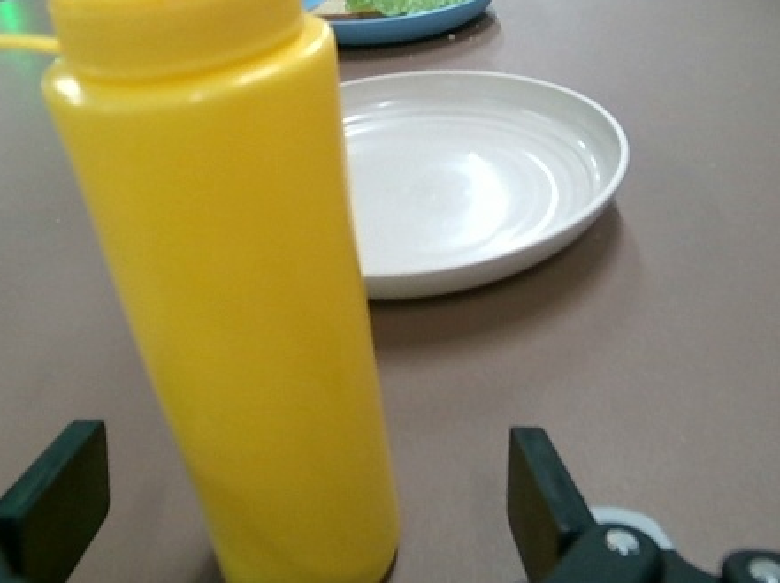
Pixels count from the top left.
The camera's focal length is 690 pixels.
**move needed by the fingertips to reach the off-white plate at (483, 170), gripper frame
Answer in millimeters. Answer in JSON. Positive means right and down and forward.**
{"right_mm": 72, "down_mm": -50, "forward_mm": 174}

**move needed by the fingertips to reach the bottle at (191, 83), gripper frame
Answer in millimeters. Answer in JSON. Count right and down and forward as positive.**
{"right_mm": -14, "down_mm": -82, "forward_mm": -57}

